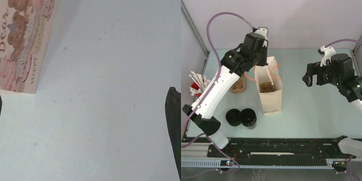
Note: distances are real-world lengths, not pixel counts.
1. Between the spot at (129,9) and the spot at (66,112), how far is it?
19.5 centimetres
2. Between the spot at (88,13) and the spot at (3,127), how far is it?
23.6 centimetres
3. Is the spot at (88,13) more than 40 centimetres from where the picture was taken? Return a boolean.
True
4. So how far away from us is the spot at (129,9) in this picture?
46.4 centimetres
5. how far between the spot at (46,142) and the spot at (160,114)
18.6 centimetres
